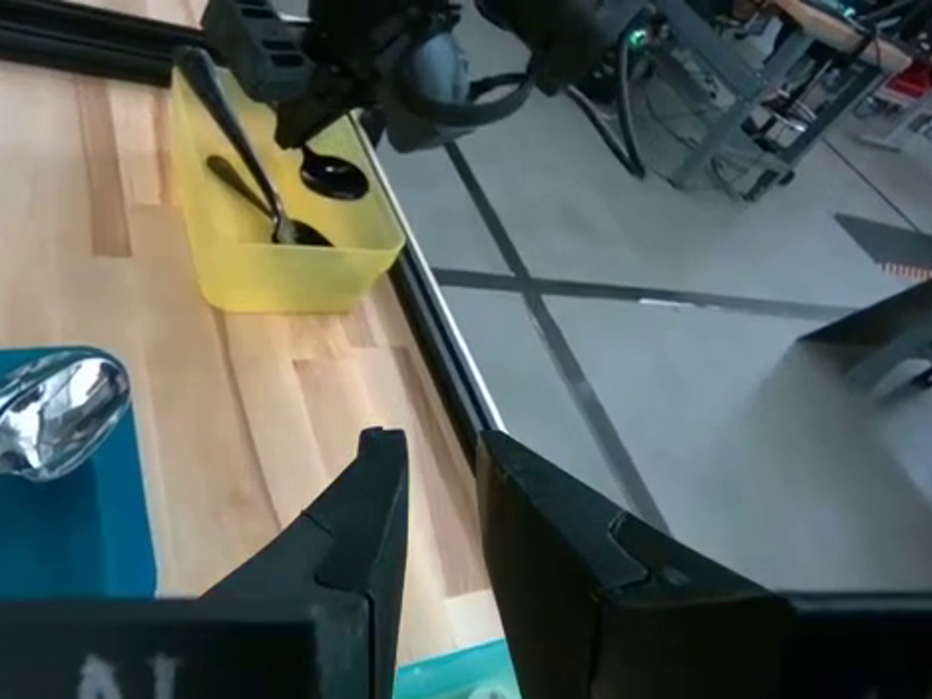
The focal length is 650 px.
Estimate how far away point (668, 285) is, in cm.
243.6
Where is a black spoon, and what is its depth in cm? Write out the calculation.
Pixel: (333, 178)
Opposite edges: (301, 164), (367, 191)
Apparent size = √((367 − 301)² + (191 − 164)²) = 71 px
Physical size ≈ 4.9 cm
Distance from the camera = focal length × physical size ÷ apparent size = 650 × 4.9 ÷ 71 = 44.9 cm
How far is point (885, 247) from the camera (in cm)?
356.4
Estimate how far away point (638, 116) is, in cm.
346.1
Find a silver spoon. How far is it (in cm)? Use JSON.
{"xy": [50, 409], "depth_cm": 25.9}
